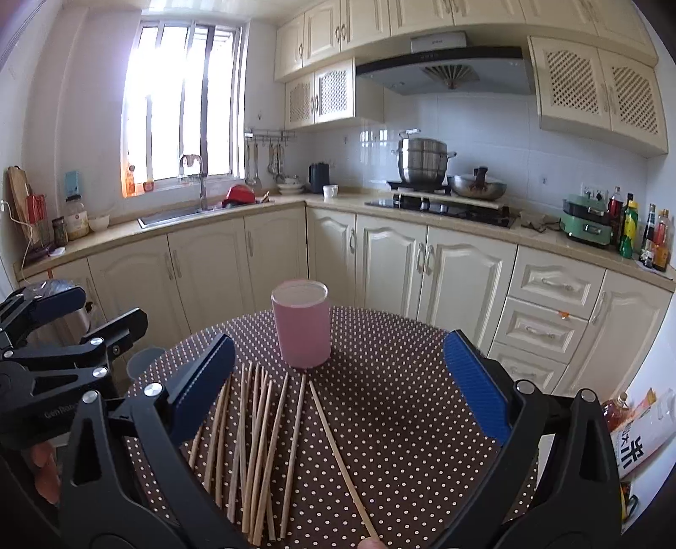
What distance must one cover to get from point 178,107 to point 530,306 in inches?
92.34

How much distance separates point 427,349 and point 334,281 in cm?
122.9

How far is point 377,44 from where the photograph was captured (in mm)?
1113

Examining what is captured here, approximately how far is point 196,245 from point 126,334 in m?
1.188

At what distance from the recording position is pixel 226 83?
1.563 m

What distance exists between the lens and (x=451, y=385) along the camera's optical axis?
0.312 metres

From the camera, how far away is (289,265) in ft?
5.288

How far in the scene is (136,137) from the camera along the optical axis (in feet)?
3.903

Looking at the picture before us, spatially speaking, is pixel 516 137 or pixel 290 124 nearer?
pixel 516 137

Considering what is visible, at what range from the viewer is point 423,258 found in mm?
1140

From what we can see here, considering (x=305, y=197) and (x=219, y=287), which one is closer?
(x=219, y=287)

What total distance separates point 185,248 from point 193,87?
1287 millimetres

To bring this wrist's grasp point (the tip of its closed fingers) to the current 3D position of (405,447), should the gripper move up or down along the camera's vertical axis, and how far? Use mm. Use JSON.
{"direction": "down", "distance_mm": 170}

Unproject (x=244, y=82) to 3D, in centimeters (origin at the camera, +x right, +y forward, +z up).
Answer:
(-72.2, 156.2, 136.7)

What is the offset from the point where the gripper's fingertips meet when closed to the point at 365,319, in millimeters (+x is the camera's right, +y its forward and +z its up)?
(49, 355, -75)

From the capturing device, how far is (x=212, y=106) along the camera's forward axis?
154.8cm

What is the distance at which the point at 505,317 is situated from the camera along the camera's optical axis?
3.011ft

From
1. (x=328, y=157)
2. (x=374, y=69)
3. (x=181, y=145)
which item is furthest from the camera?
(x=328, y=157)

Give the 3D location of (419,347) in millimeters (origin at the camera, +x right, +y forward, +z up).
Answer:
(132, 397, -142)

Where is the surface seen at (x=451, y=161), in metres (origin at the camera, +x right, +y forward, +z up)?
(0.699, 1.441, 0.618)

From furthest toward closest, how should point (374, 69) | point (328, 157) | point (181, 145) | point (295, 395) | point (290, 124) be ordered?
1. point (328, 157)
2. point (290, 124)
3. point (181, 145)
4. point (374, 69)
5. point (295, 395)

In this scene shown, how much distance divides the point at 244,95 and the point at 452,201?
5.446 ft

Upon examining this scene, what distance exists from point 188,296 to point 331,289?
2.838 feet

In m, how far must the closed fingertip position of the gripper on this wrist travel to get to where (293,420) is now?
0.218

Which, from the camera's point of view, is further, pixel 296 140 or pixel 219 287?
pixel 296 140

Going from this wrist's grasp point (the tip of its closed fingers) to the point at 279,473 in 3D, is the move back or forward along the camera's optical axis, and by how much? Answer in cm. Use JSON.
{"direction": "forward", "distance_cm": 6.7}

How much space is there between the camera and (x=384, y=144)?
1.742 metres
